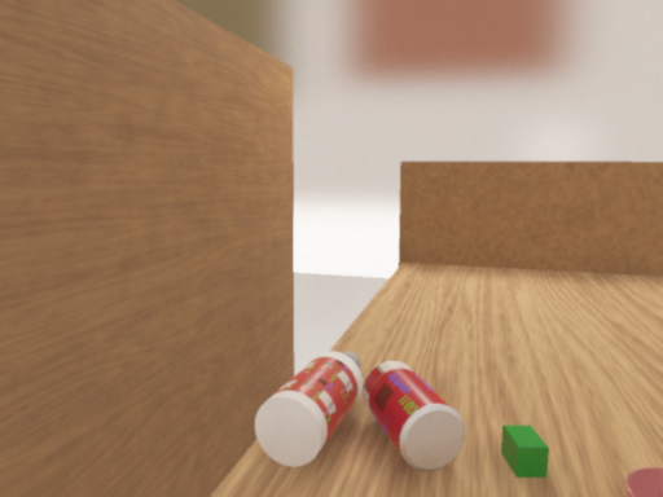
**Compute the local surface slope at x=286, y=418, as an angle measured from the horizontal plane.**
90 deg

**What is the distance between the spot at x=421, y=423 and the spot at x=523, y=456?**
3.9 in

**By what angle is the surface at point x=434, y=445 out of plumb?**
0 deg

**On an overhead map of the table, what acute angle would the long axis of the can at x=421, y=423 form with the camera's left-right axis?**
76 deg

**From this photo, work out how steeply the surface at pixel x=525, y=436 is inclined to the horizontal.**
0 deg

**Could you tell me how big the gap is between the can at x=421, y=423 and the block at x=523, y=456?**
1.7 in

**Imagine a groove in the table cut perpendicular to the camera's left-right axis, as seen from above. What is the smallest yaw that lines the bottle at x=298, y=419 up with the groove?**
20 deg

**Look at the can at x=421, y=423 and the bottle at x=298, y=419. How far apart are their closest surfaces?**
0.2 in

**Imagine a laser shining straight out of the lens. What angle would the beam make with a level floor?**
8 deg

